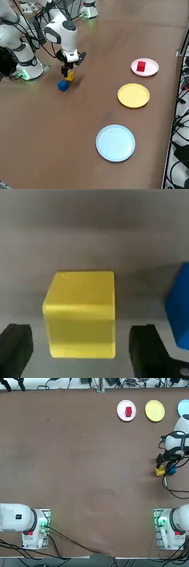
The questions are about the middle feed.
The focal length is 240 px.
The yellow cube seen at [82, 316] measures 0.048 meters across.
